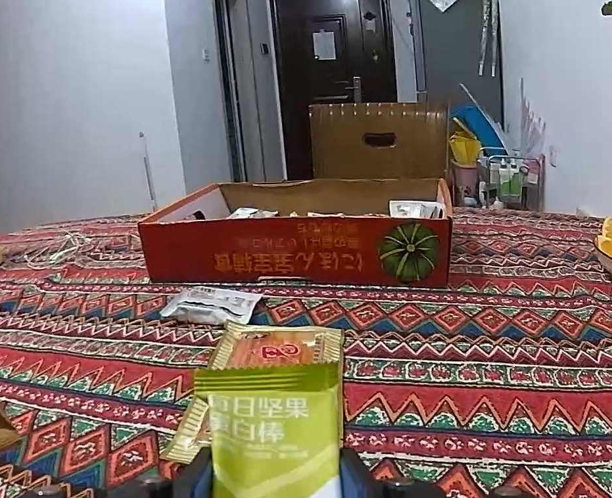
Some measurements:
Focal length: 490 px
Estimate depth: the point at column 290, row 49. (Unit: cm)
471.8 cm.
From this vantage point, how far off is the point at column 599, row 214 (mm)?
1304 mm.
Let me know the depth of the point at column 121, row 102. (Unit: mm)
2919 mm.
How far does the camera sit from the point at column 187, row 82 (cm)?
305.2 cm.
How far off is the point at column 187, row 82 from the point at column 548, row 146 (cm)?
222.9 cm.
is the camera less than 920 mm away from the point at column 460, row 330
Yes.
